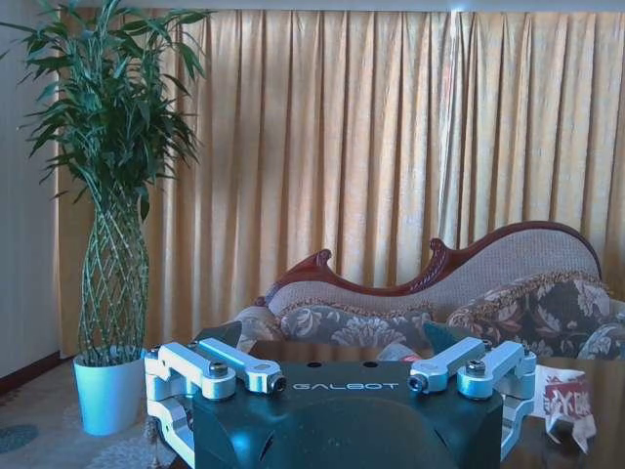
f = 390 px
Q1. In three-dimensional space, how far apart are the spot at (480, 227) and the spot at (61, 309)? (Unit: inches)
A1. 111.0

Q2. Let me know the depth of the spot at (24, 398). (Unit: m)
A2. 2.117

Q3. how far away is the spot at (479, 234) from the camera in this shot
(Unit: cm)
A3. 242.8

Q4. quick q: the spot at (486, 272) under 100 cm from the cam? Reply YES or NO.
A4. NO

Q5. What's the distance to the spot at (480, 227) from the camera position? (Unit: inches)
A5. 96.5

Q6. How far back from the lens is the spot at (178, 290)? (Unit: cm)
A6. 252.4

